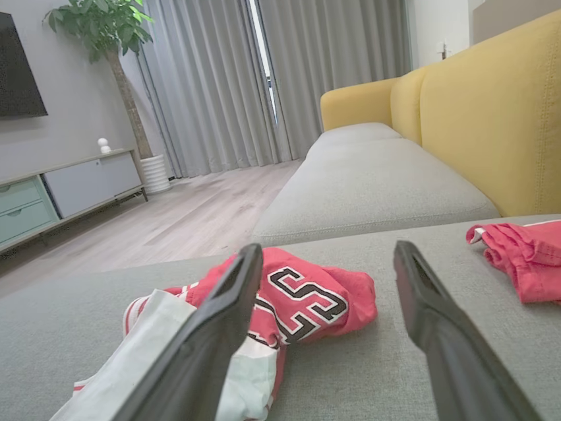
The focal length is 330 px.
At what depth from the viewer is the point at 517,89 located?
55.1 centimetres

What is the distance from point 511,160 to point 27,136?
9.869ft

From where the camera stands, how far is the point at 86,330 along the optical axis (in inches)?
15.62

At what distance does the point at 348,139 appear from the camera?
1.79 meters

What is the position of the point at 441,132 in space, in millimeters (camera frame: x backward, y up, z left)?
(-1134, 288, -587)

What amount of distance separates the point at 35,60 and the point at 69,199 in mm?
1174

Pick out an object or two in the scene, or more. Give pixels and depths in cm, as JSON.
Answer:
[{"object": "leafy potted plant", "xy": [106, 8], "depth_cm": 285.3}]

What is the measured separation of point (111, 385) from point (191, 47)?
403.5cm

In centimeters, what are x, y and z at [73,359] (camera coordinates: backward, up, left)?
(-34.8, -15.3, 21.0)

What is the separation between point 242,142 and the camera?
3.93 metres

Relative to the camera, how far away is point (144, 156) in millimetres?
3448

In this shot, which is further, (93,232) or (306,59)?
(306,59)

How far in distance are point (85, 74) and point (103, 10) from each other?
59.3 cm

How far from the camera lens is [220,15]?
354.9 cm

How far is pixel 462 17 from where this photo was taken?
1.61 metres

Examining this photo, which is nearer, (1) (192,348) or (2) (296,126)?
(1) (192,348)

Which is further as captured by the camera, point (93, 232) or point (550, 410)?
point (93, 232)

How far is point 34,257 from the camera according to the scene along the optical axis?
7.182 feet
